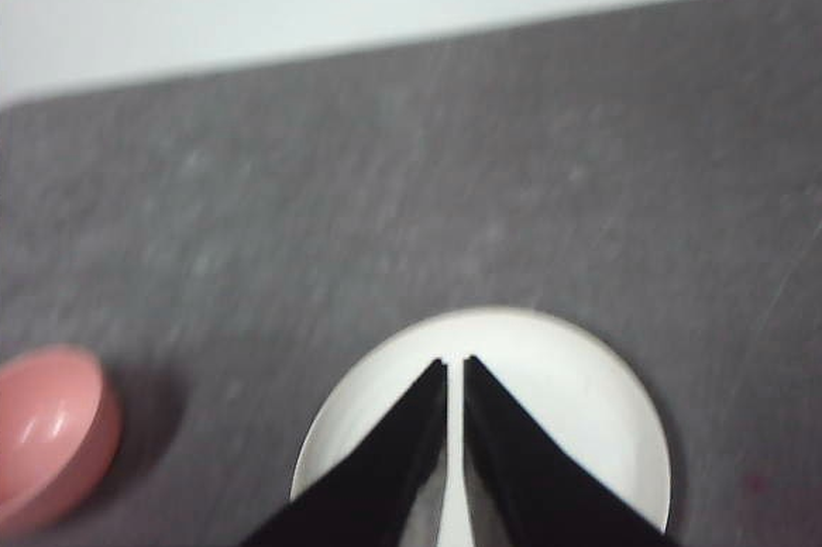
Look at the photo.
Input: To blur out the part of the salmon-pink bowl at pixel (x=54, y=408) for privacy, which half of the image can stay sharp, right or left?
Output: right
Input: Would lifting the salmon-pink bowl at pixel (x=54, y=408) straight up in the picture leave it on the left side of the image?
Output: yes
Input: If the photo were flipped vertically, which side would the white plate at pixel (x=577, y=389) be on, right or left?
Output: right
